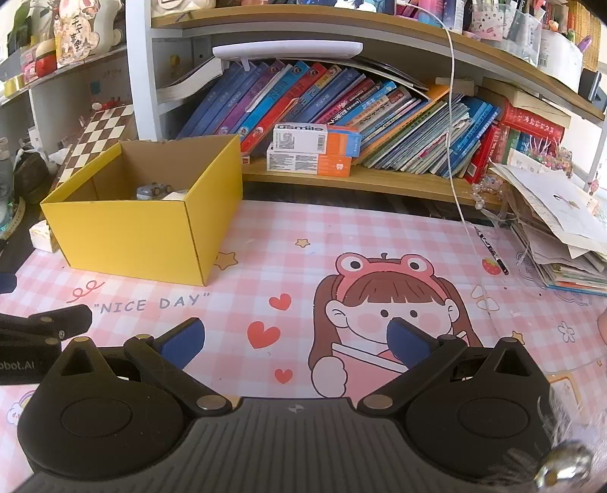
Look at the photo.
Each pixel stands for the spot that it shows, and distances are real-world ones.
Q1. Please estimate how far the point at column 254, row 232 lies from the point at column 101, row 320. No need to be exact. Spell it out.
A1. two hundred forty-five millimetres

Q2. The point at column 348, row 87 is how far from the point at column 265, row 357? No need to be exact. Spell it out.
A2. four hundred thirty-one millimetres

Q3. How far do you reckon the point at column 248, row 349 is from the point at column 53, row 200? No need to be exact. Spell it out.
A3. three hundred thirty-one millimetres

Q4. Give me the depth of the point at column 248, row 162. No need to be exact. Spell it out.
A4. four hundred ninety-seven millimetres

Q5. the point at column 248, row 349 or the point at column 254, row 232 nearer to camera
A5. the point at column 248, row 349

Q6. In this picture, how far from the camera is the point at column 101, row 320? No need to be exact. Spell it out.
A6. two hundred seventy-three millimetres

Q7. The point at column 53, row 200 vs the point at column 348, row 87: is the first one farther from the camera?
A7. no

